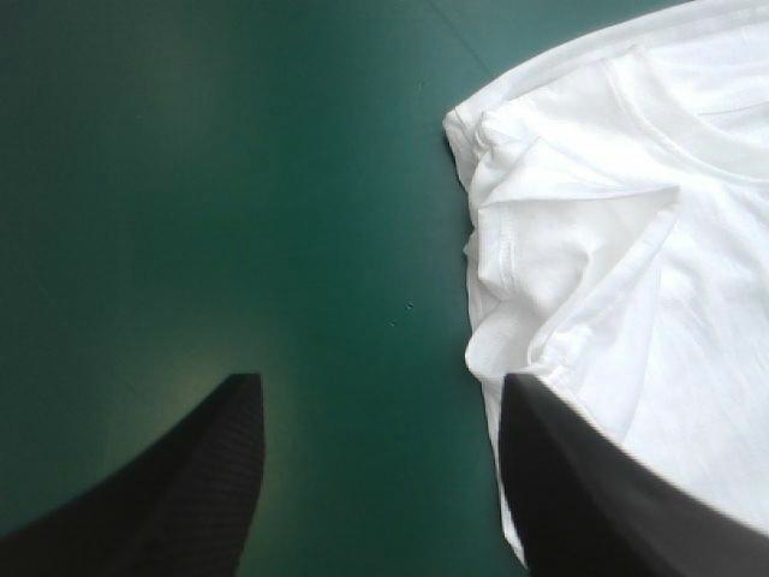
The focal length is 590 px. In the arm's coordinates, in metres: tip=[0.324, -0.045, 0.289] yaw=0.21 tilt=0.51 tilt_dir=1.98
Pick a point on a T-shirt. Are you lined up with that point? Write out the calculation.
T-shirt: at (613, 159)
Where the gripper would land: (425, 365)
Offset right in the picture: about 0.106 m
Offset up in the picture: about 0.109 m
Picture right, in the arm's axes = (cos(yaw), sin(yaw)) = (cos(0.21), sin(0.21)) = (0.978, 0.208)
Picture up, in the arm's axes = (-sin(yaw), cos(yaw)) = (-0.208, 0.978)
Move = offset right * picture right + offset up * picture up = 0.106 * (0.978, 0.208) + 0.109 * (-0.208, 0.978) = (0.081, 0.129) m
Target = tip + move = (0.324, -0.045) + (0.081, 0.129) = (0.405, 0.084) m
Distance to move = sqrt(0.081^2 + 0.129^2) = 0.152 m
Lined up (within 0.02 m)? 0.152 >= 0.02, so no
